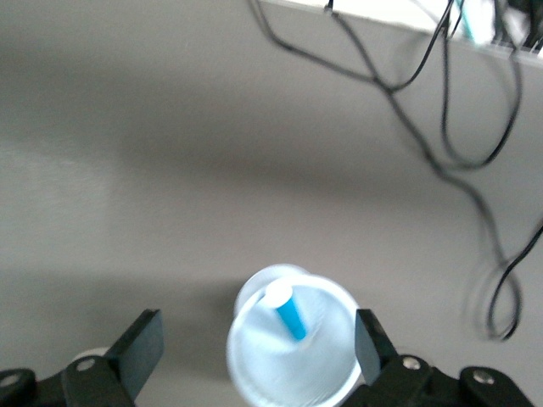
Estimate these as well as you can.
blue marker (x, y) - (288, 310)
